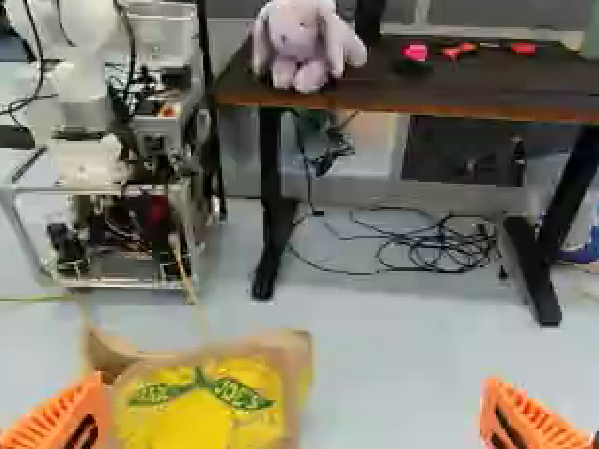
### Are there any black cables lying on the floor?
Yes, there are black cables lying on the floor.

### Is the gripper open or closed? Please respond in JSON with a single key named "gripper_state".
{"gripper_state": "open"}

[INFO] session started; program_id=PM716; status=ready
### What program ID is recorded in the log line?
The program ID is PM716.

### Which one is farther, camera-wise: the dark-topped table located at (512, 92) or the spot at pixel (315, 161)?
spot at pixel (315, 161)

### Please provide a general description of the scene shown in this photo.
The photo shows an indoor workspace with a pale floor, a dark-topped table carrying a plush toy and a few small items, and a tangle of black cables on the floor beneath it. White robotic equipment on a metal-framed cart stands to the left. In the foreground, a blurred brown and yellow item with green markings appears between two orange gripper fingers.

### What depth would a depth sensor at the camera report for the spot at pixel (242, 94)? I need it in m. No need to be exact. Number only.
1.12

